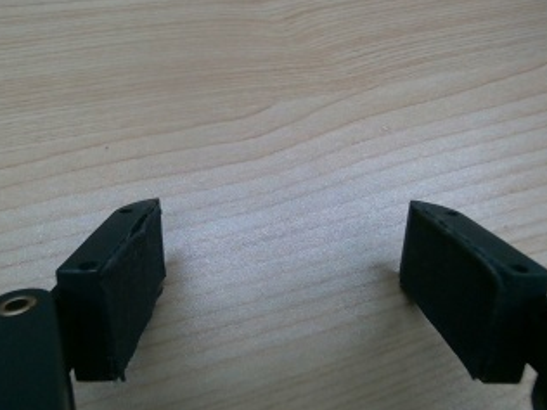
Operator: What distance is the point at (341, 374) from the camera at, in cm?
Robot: 9.9
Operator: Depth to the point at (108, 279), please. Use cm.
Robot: 6.1
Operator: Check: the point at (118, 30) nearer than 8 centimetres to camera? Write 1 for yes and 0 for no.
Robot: 0
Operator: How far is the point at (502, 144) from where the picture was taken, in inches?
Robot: 5.5
